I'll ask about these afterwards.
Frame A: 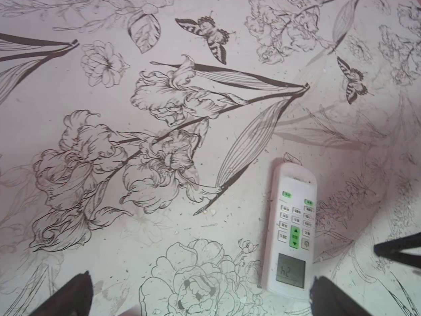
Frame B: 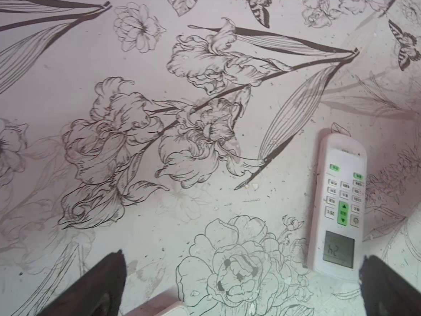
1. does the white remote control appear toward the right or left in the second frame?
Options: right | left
right
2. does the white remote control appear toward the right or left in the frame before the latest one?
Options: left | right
right
